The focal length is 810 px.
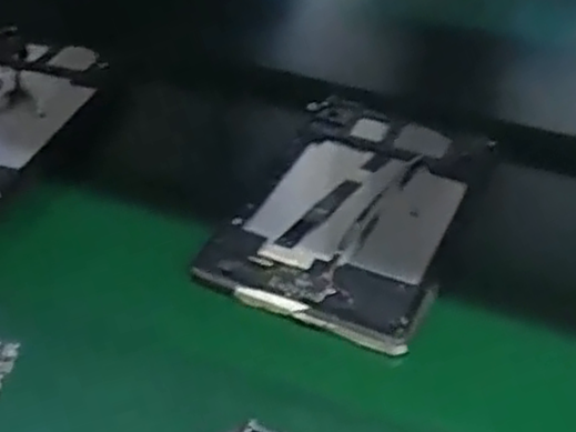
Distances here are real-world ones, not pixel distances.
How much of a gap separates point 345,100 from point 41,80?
269 millimetres

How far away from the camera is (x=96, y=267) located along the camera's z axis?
1.887ft

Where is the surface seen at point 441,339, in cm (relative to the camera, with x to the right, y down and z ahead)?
(9.6, 7.8, 51.5)

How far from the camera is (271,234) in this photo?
57.0 cm

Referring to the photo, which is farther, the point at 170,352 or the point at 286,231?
the point at 286,231

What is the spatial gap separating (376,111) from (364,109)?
1.1 cm

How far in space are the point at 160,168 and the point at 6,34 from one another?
0.205m

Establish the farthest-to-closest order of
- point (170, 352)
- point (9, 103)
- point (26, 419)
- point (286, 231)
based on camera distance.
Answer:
point (9, 103) → point (286, 231) → point (170, 352) → point (26, 419)

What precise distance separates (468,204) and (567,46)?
40.7cm

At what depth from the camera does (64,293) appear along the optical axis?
0.554m

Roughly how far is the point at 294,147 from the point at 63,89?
0.211 metres

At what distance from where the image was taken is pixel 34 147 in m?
0.633

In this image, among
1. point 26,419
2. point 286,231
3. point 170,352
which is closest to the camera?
point 26,419

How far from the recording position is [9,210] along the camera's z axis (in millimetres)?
587

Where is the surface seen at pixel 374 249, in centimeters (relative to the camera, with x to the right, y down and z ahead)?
(5.9, 2.3, 56.2)

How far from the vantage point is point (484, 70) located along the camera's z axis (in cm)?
93.9

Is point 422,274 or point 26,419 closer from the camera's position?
point 26,419

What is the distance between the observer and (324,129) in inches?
26.78

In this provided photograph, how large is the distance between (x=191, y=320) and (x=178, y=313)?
0.039 feet

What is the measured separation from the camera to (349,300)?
0.522 metres

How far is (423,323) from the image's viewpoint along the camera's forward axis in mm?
519

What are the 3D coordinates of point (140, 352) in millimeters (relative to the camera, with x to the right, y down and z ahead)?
(-96, 88, 518)

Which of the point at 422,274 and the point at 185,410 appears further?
the point at 422,274
